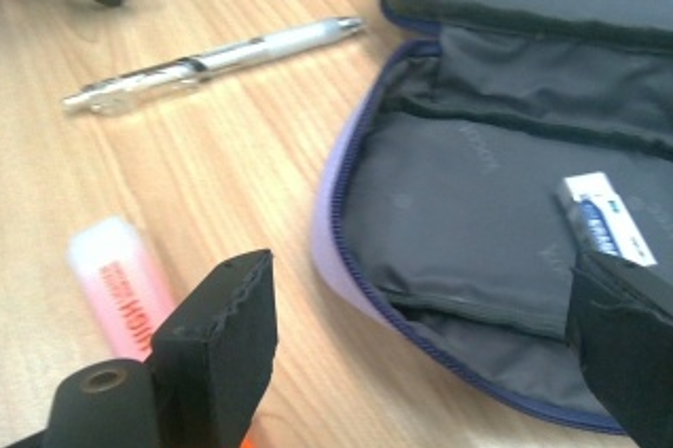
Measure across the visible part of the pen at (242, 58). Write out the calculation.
True size ≈ 14.8 cm
Opposite edges: (66, 110), (363, 23)
Size in the image = √((363 − 66)² + (110 − 23)²) = 309 px
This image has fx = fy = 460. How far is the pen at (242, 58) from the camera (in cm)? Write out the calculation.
Distance = focal length × true size / size in the image = 460 × 14.8 / 309 = 22.0 cm
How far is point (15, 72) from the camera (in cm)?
22.6
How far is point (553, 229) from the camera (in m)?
0.180
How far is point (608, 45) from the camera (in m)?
0.190
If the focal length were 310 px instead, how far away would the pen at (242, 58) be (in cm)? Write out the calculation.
Distance = focal length × true size / size in the image = 310 × 14.8 / 309 = 14.8 cm
